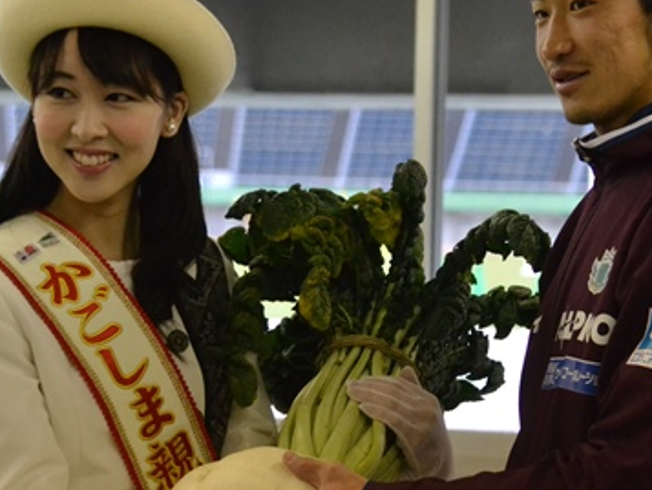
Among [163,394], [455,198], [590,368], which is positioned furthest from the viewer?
[455,198]

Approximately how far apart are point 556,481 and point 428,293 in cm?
45

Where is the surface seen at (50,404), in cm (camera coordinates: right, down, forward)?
(-34, 20, 190)

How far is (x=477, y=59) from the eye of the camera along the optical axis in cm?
441

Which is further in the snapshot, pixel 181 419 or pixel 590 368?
pixel 181 419

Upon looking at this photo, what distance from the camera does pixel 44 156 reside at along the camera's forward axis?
6.56 feet

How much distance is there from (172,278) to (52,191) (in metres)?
0.21

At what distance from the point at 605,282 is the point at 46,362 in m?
0.69

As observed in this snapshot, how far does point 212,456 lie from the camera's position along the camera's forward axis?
202 cm

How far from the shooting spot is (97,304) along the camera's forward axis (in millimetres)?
1967

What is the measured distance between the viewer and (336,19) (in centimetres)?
449

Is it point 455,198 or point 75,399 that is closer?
point 75,399

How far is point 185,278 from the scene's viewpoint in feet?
6.80

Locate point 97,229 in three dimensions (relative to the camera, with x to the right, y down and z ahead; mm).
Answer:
(-311, -21, 2094)

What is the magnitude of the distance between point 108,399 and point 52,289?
16 centimetres

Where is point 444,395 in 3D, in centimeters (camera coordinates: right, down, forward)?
(16, 20, 205)

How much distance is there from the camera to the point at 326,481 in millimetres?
1738

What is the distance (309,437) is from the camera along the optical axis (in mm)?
1905

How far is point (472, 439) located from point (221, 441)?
2.38 metres

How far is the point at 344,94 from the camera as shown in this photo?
4514 millimetres

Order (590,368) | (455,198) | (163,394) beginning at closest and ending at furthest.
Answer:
(590,368)
(163,394)
(455,198)

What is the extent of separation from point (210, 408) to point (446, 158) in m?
2.50

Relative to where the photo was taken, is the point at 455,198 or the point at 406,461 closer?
the point at 406,461
